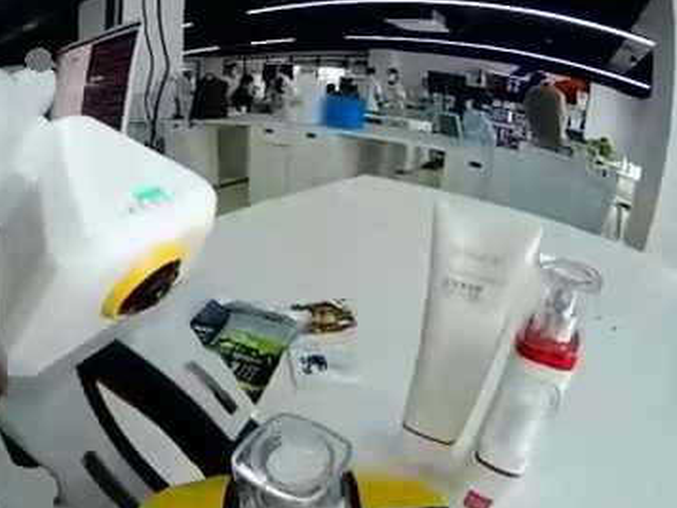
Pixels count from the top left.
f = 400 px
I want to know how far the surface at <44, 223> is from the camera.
66 mm.
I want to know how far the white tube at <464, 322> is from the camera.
213 mm.
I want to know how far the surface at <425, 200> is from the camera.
987 mm.
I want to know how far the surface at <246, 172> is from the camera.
3636 mm.
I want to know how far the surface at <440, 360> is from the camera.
224 mm.
